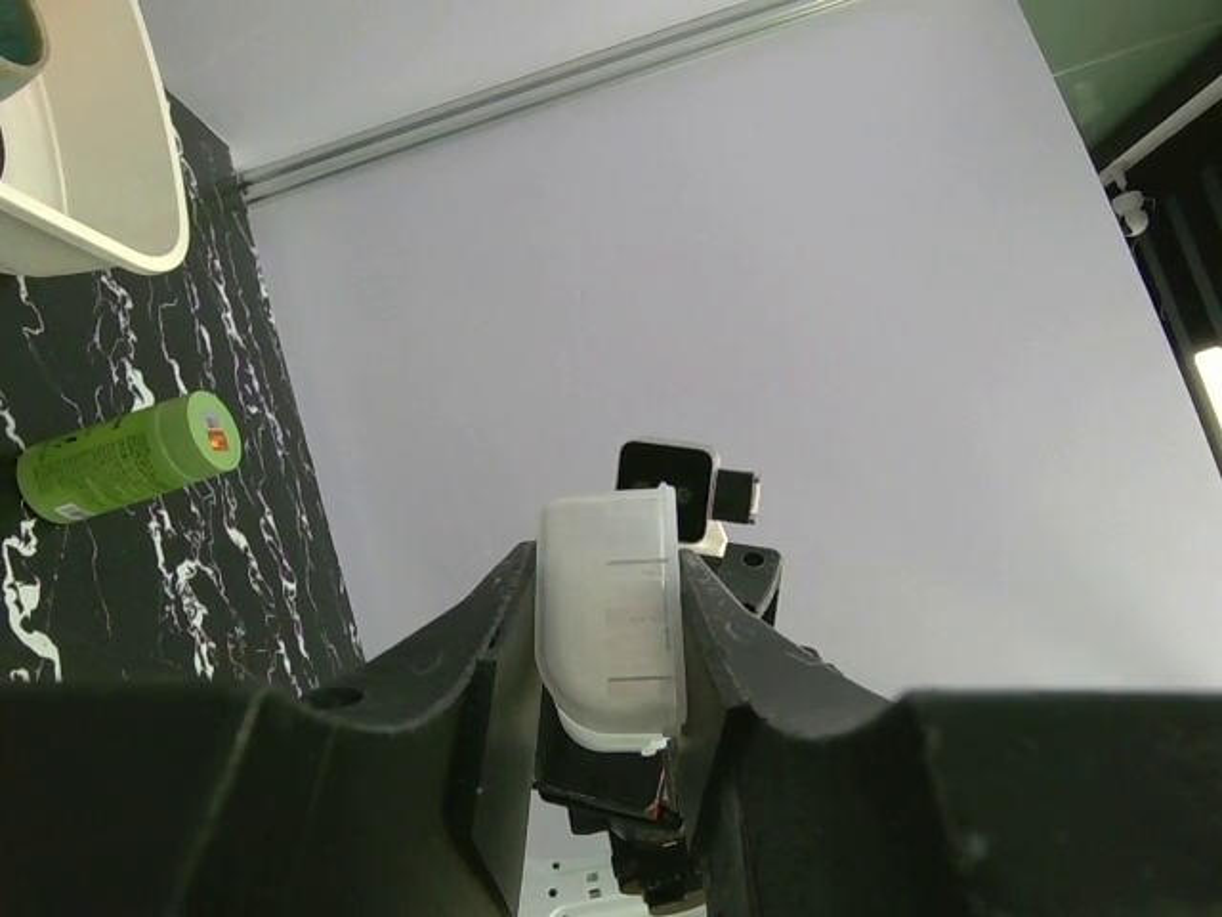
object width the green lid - 1.8 inches.
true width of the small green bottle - 1.8 inches.
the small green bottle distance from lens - 16.1 inches.
